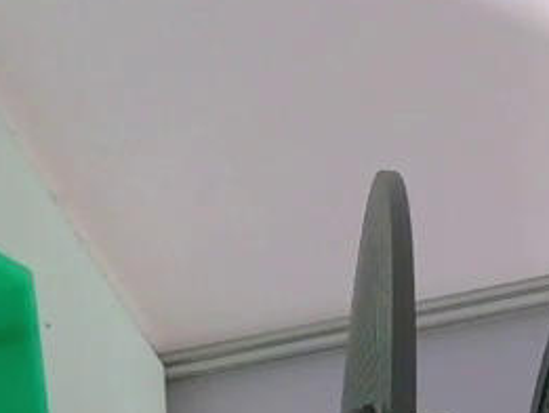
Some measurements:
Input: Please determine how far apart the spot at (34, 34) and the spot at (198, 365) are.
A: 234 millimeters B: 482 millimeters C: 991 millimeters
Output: B
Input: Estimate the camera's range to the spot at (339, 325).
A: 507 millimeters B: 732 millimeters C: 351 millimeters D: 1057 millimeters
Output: D
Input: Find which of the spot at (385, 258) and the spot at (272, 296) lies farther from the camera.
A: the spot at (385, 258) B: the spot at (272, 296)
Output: B
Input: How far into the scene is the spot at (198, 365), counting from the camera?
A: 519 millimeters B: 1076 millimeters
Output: B
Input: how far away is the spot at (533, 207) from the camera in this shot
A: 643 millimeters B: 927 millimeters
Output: B
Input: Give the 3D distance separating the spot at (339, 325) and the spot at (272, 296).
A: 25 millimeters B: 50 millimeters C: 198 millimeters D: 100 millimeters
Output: D
